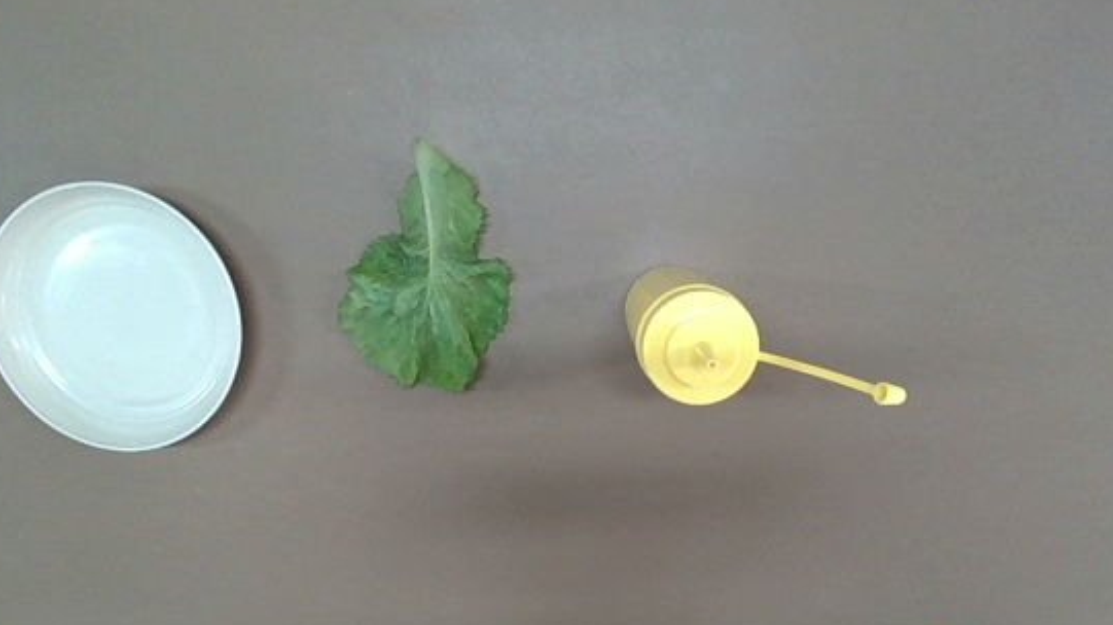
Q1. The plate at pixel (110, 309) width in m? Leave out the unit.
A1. 0.20

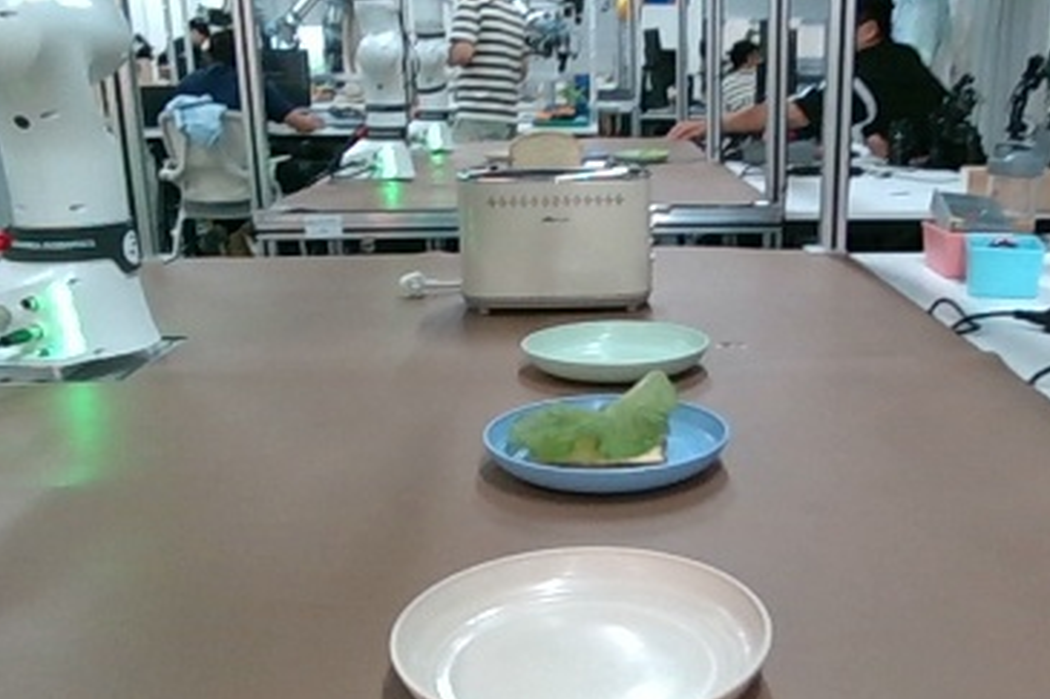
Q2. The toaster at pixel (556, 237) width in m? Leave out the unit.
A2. 0.17

